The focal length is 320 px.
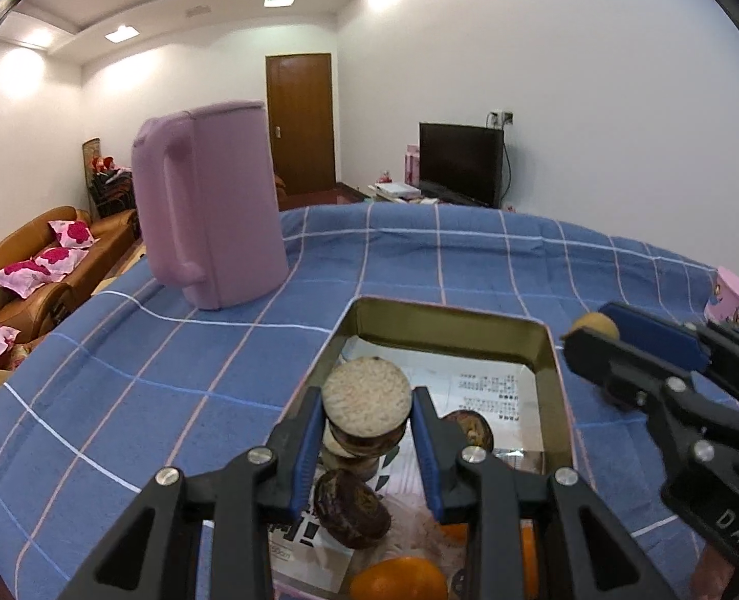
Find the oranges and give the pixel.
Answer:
(401, 589)

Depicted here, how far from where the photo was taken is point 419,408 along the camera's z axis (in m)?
0.10

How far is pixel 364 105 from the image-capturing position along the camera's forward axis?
2995mm

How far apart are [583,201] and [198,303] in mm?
1472

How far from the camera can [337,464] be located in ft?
0.46

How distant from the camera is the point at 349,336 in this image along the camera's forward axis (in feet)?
0.80

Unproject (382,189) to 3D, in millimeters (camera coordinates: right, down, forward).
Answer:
(94, -792, 2143)

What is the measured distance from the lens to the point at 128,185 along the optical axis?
102.25 inches

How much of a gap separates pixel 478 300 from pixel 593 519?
0.28 m

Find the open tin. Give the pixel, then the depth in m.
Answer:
[448, 320], 0.229 m

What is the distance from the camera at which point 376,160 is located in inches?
120.86

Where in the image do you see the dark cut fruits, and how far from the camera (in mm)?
[353, 510], 114 mm

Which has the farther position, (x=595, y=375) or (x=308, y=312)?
(x=308, y=312)

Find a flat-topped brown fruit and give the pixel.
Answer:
(367, 402)

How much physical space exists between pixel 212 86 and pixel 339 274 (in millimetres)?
4166

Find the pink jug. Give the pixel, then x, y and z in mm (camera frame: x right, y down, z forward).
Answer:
(207, 208), at (-153, -89, 261)

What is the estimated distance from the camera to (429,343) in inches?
9.73

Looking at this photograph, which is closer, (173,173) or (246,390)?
(246,390)

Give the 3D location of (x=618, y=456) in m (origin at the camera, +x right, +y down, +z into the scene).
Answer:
(0.174, 0.105, 0.144)

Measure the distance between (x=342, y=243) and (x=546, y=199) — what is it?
53.78 inches

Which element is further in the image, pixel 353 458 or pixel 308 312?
pixel 308 312

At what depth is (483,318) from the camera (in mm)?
218
